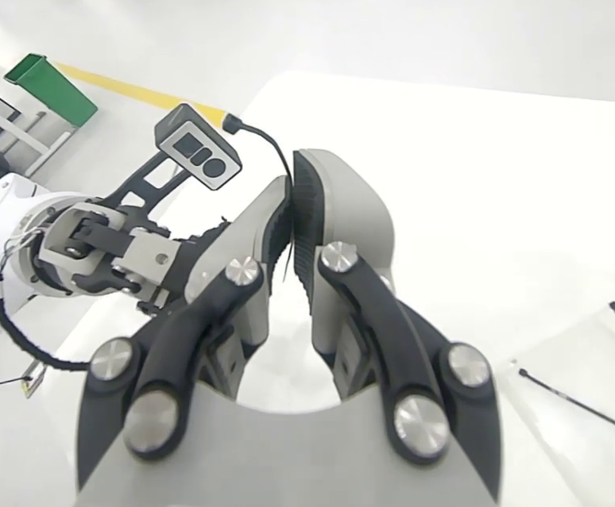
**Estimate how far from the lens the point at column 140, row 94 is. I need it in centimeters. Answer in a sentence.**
The point at column 140, row 94 appears at a camera distance of 217.7 cm.

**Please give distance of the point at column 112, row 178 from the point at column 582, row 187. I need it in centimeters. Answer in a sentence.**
The straight-line distance between the point at column 112, row 178 and the point at column 582, row 187 is 207.7 cm.

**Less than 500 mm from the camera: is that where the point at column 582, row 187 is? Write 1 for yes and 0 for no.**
1

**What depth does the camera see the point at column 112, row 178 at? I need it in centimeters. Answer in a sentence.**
The camera is separated from the point at column 112, row 178 by 187.2 cm.

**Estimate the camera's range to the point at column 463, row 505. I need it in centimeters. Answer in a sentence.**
From where the picture was taken, the point at column 463, row 505 is about 6.0 cm away.

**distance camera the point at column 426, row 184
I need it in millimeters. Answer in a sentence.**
Measured from the camera, the point at column 426, row 184 is 389 mm away.

